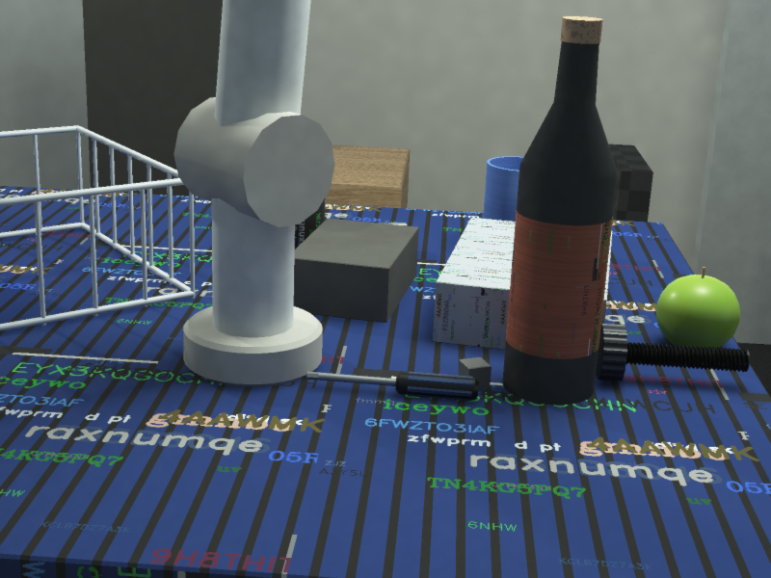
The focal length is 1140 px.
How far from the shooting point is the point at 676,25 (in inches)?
148.66

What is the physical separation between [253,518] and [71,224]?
2.276 ft

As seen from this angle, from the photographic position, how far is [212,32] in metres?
2.682

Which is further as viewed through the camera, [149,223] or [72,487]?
[149,223]

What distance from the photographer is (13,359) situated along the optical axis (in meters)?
0.962

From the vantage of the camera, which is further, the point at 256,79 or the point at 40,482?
the point at 256,79

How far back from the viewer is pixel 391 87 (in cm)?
435.3

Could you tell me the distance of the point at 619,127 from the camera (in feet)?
12.997

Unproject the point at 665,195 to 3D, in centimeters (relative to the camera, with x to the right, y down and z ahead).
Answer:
(96.7, -32.5, 394.5)

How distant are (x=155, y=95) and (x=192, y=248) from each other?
67.84 inches

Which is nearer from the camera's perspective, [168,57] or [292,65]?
[292,65]

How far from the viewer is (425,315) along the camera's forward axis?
1106mm

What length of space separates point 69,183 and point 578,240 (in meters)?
3.238

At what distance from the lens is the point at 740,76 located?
3.134 metres

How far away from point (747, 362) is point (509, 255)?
10.04 inches

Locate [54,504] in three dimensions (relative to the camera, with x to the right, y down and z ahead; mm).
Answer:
(-215, 140, 740)

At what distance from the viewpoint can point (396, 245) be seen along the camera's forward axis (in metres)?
1.135

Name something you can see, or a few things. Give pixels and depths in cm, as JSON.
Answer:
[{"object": "box", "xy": [355, 269], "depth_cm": 107.1}, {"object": "block", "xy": [476, 370], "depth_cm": 93.6}]
